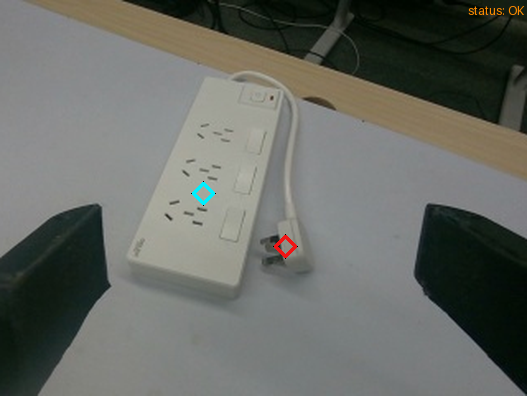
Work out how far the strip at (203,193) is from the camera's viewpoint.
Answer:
Depth: 0.29 m.
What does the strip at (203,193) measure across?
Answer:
I'd say 0.08 m.
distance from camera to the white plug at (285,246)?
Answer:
About 0.26 m from the camera.
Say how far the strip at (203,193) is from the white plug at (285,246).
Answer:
Roughly 0.08 m in a straight line.
